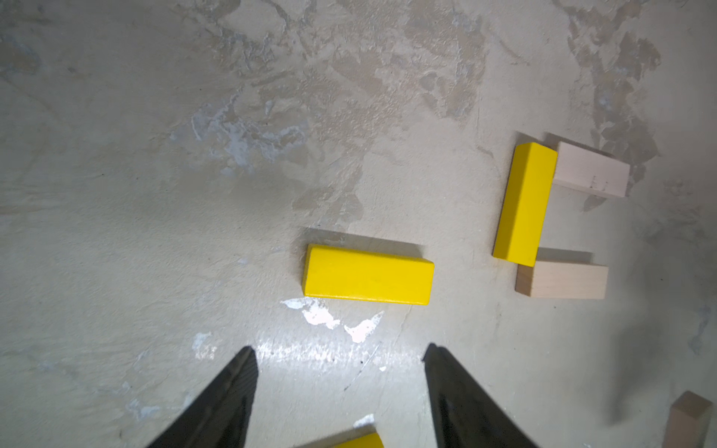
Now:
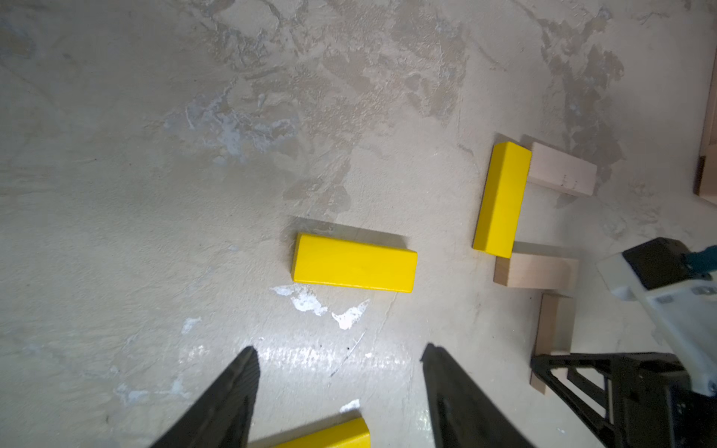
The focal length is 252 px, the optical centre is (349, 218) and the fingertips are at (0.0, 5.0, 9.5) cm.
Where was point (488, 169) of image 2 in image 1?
[509, 171]
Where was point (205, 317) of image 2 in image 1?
[216, 332]
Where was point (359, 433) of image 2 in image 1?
[373, 447]
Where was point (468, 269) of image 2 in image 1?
[488, 278]
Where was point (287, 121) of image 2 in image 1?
[296, 128]
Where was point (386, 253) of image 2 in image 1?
[400, 263]
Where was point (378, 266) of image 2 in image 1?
[392, 278]
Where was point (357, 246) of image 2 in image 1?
[370, 257]
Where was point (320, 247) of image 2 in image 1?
[332, 259]
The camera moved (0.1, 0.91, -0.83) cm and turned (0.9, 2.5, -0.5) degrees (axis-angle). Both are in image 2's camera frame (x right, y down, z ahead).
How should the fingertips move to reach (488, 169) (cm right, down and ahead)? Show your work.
In image 1: (509, 171)
Lens distortion: small
With the camera's turn undone = (509, 171) rotated by (-0.9, -2.5, 0.5) degrees = (494, 178)
Disparity in y = 178 - 169 = 9 px, too small to triangulate
Depth ≈ 22.8 cm
Right of the camera ≈ 12.6 cm
Down from the camera ≈ -4.2 cm
From the fingertips = (right, down, depth) - fingertips = (12.6, -4.2, 22.8) - (0.0, 5.0, 9.5) = (12.6, -9.2, 13.3) cm
Between the fingers? no
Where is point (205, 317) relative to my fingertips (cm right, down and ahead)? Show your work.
In image 1: (216, 332)
Lens distortion: small
With the camera's turn undone = (216, 332) rotated by (-0.9, -2.5, 0.5) degrees = (199, 338)
Disparity in y = 338 - 317 = 21 px
Pixels from centre = 338 - 218 = 120 px
Depth = (focal length * move down - pixels from centre * move ahead) / disparity = (252 * 0.91 - 120 * (-0.83)) / 21 = (229.32 - (-99.6)) / 21 = 328.92 / 21 = 15.7 cm
Right of the camera ≈ -8.9 cm
Down from the camera ≈ 5.8 cm
From the fingertips = (right, down, depth) - fingertips = (-8.9, 5.8, 15.7) - (0.0, 5.0, 9.5) = (-8.9, 0.8, 6.2) cm
Between the fingers? no
